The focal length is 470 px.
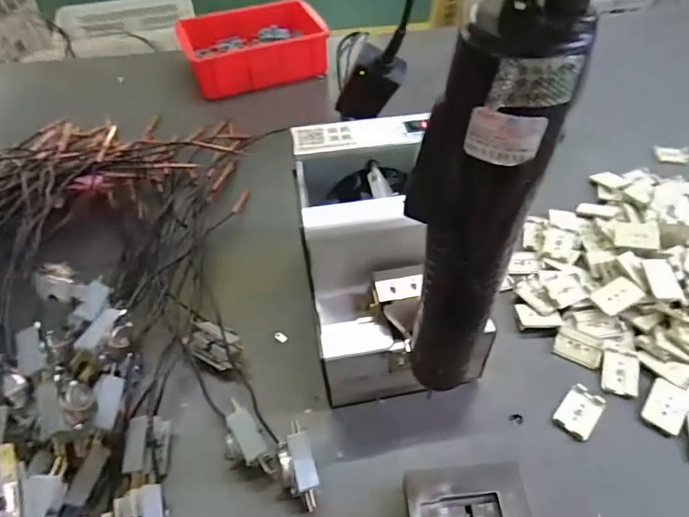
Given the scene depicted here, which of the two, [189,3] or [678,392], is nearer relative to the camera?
[678,392]

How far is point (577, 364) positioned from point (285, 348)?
0.825 ft

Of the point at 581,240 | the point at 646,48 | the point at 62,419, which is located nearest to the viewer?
the point at 62,419

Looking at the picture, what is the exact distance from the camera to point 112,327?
351mm

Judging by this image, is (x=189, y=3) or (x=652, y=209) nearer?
(x=652, y=209)

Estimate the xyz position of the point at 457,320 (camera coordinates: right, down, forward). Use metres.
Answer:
(0.054, 0.029, 0.217)

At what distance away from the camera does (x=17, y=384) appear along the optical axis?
311 mm

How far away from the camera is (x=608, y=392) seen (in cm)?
36.4

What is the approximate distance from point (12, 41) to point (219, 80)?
177.7cm

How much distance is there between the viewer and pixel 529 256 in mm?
459

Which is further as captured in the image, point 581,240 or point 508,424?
point 581,240

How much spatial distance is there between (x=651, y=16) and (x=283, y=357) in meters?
2.205

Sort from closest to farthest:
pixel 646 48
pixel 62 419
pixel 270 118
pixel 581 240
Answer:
pixel 62 419 < pixel 581 240 < pixel 270 118 < pixel 646 48

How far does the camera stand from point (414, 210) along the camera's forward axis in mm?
183

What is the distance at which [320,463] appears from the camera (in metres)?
0.350

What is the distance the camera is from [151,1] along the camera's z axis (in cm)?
198.7

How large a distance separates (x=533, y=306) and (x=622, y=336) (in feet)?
0.253

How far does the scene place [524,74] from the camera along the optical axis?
12.0 centimetres

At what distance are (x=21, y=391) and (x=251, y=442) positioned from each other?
0.491 feet

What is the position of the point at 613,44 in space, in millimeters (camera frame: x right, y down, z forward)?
(1168, -926, 1956)

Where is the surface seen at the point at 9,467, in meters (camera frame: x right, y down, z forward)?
(-0.182, 0.114, 0.266)

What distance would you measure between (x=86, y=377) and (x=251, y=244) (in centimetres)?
19.9

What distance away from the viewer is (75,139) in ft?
1.745
